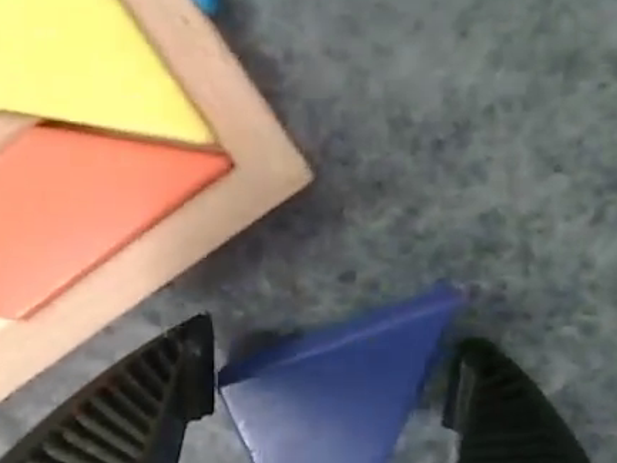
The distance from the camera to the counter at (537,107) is 0.109 metres.
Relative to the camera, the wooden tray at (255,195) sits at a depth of 0.106 metres.
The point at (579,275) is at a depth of 0.115 metres.
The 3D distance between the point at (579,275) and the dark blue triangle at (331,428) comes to 0.051 metres.
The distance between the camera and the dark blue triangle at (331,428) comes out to 0.118 metres.
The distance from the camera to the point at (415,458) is 0.125 metres.
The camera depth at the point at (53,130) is 0.105 metres.
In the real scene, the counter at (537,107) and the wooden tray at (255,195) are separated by 0.049 metres, point to point.
